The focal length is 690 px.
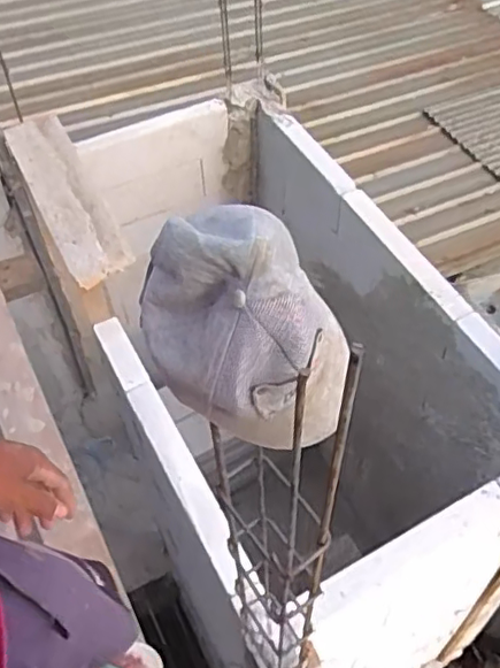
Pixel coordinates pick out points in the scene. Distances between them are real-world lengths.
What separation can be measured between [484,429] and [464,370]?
0.601 feet

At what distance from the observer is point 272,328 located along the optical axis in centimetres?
55.7

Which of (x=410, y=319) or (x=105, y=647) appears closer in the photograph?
(x=105, y=647)

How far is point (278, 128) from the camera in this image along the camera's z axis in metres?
2.447

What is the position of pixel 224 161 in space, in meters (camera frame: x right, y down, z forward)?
(-0.100, -0.688, 2.737)

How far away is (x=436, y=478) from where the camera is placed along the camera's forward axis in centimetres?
244.6

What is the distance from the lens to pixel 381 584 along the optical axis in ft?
4.911

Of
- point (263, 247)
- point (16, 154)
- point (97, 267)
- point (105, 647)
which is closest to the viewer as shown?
point (263, 247)

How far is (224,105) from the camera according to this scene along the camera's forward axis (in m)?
2.569

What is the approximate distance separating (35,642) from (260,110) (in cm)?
217.9

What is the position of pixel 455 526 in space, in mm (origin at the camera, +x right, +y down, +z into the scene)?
(473, 441, 1590)

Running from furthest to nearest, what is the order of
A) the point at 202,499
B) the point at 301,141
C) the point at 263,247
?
the point at 301,141 > the point at 202,499 > the point at 263,247

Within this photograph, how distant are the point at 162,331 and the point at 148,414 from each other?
1.216m

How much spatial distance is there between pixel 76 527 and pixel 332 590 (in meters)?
0.562

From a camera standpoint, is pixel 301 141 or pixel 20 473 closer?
pixel 20 473

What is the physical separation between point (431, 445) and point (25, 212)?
166.8 centimetres

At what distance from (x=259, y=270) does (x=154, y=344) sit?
0.448ft

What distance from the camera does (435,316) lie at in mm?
2040

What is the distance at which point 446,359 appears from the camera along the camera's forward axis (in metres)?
2.085

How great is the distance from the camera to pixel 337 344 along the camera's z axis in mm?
691

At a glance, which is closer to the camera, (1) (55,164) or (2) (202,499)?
(2) (202,499)

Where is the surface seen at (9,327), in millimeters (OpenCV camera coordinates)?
(-636, -19, 1820)

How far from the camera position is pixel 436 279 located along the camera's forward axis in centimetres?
209.9
